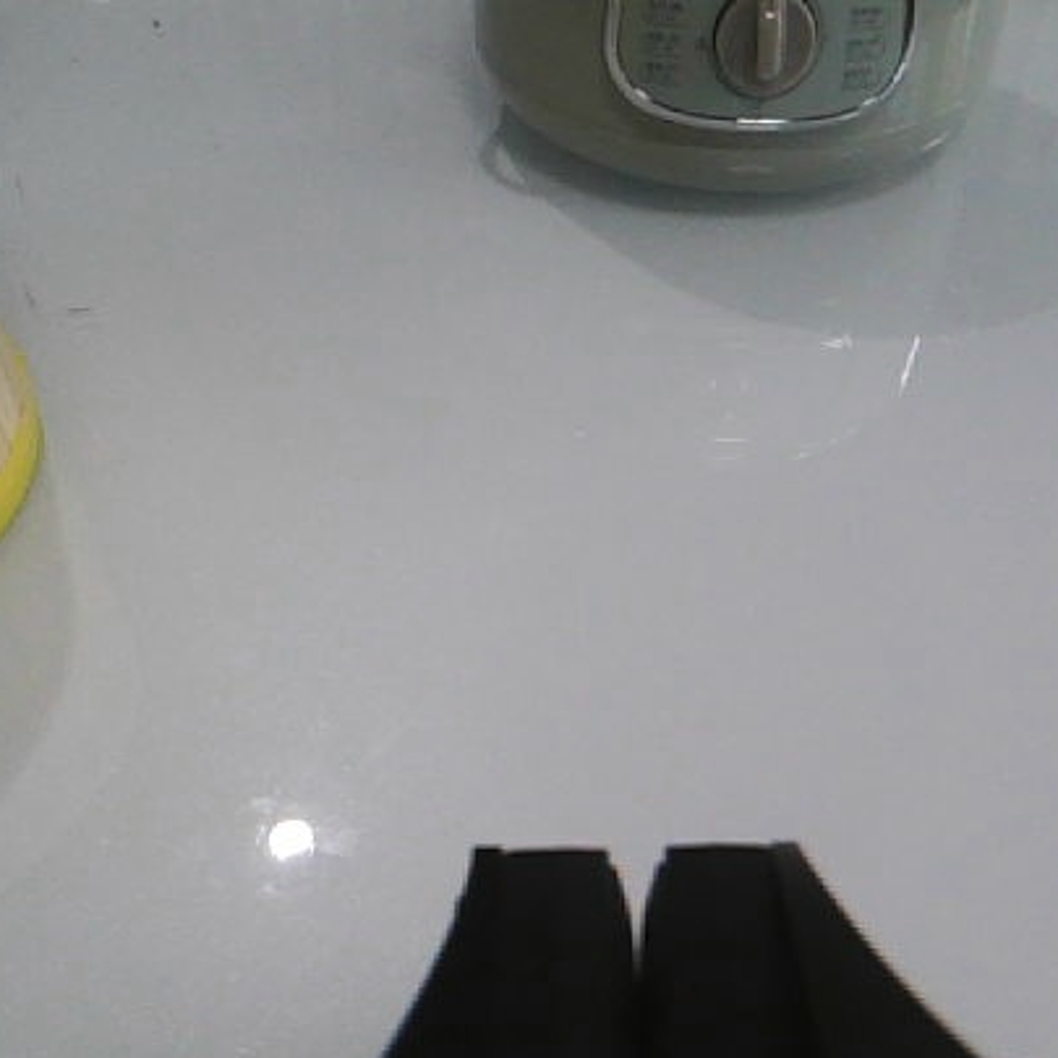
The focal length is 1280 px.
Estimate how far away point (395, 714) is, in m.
0.378
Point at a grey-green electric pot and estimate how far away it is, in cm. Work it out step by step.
Pixel: (698, 92)
Edge pixels: (505, 95), (973, 95)
Apparent span = 973 - 505 = 468 px
Actual span: about 20.5 cm
Distance = focal length * actual span / apparent span = 1280 * 20.5 / 468 = 56.1 cm
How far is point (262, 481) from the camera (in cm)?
44.8
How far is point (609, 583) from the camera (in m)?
0.412
